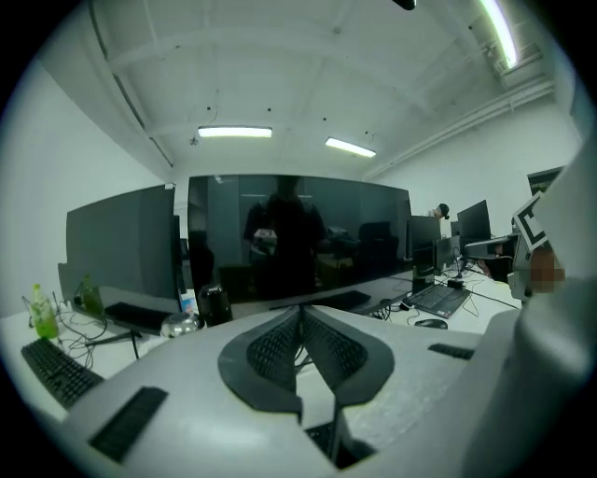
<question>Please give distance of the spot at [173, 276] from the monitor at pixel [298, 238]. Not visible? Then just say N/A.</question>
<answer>28 cm.</answer>
